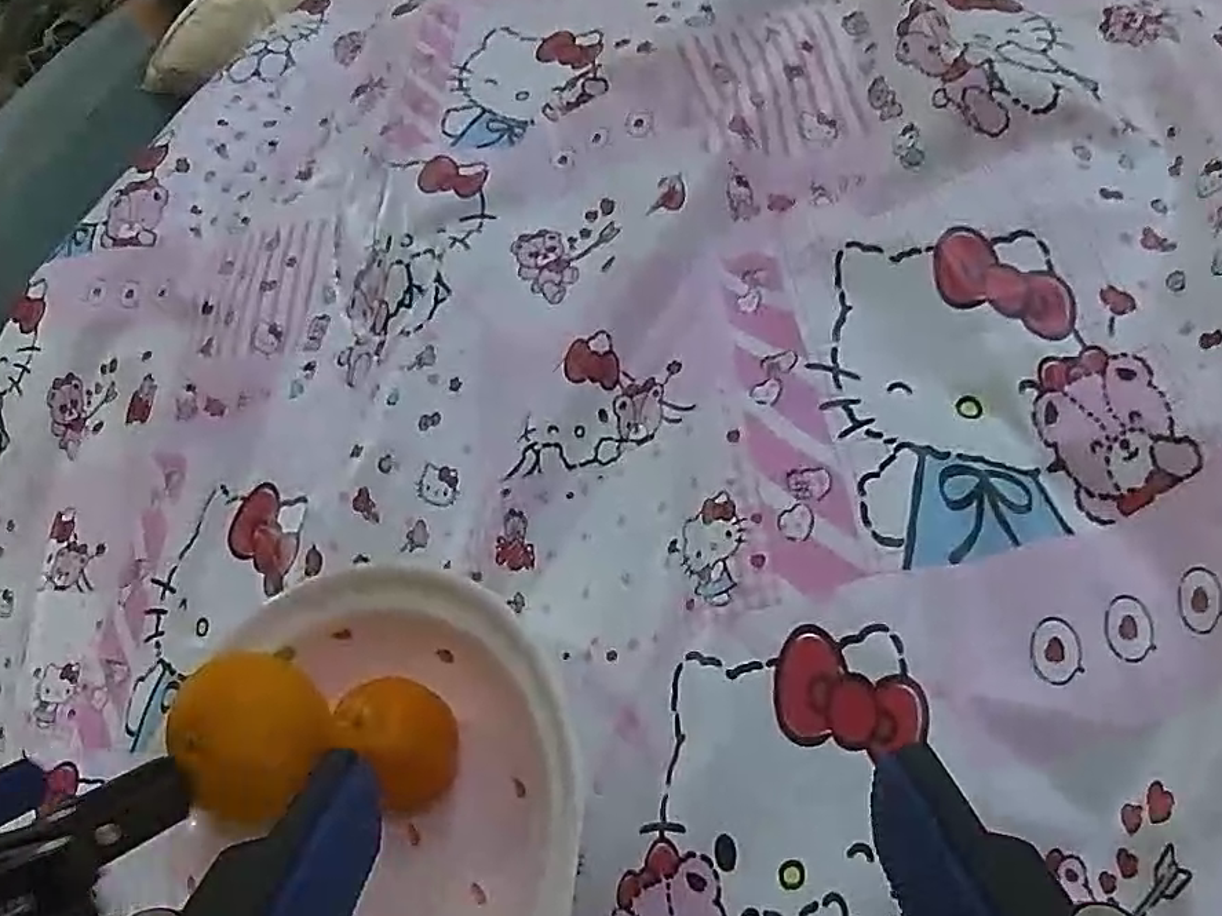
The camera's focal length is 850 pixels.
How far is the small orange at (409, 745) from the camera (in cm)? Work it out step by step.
Physical size ≈ 4.4 cm
Edge pixels: (362, 682), (444, 792)
Size in pixels = √((444 − 362)² + (792 − 682)²) = 137 px
Depth = focal length × physical size / size in pixels = 850 × 4.4 / 137 = 27.3 cm
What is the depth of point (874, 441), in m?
0.258
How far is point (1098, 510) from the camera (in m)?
0.216
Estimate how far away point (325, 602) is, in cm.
30.8
